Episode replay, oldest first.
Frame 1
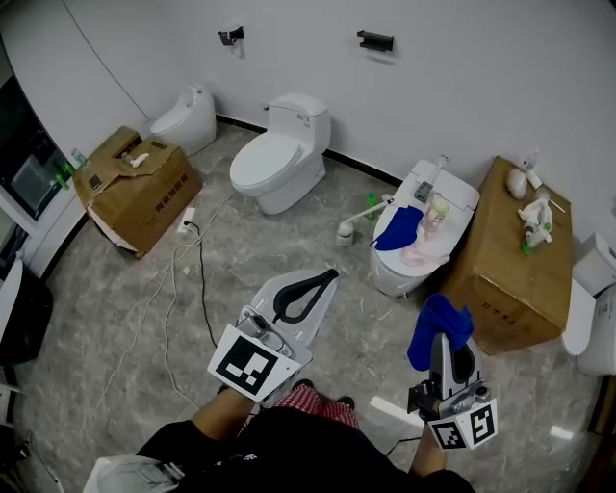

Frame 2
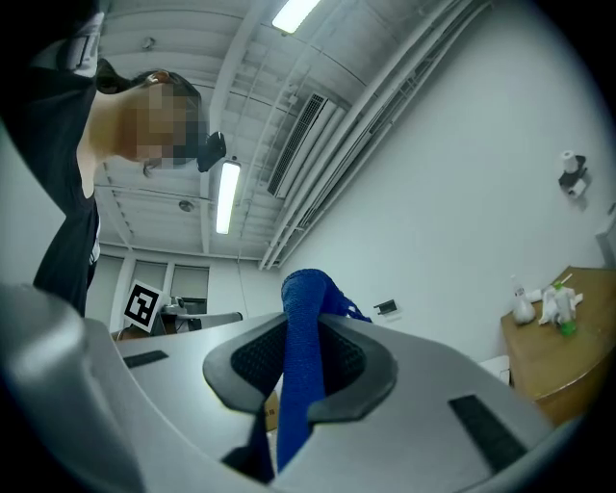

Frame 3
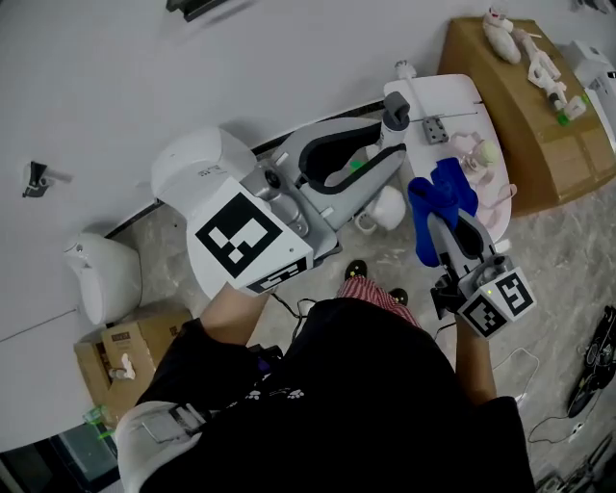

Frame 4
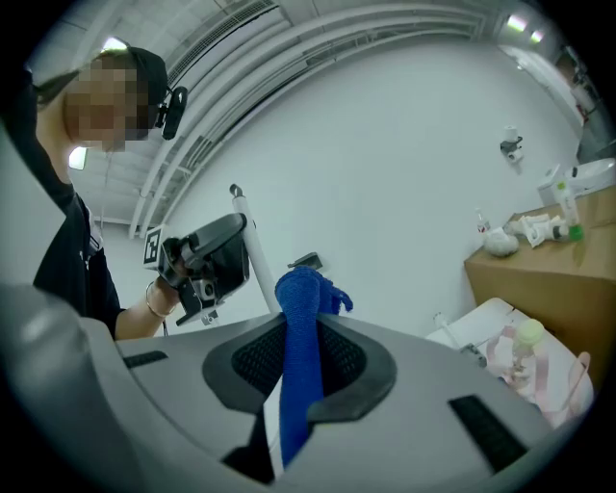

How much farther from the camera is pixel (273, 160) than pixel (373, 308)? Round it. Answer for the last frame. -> 1 ft
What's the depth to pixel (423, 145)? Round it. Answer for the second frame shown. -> 3 ft
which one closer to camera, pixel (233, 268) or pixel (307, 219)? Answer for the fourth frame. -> pixel (233, 268)
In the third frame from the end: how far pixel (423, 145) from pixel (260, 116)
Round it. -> 5 ft
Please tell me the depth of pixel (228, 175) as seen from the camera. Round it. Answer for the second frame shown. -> 5 ft
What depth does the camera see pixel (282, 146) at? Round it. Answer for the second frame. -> 5 ft
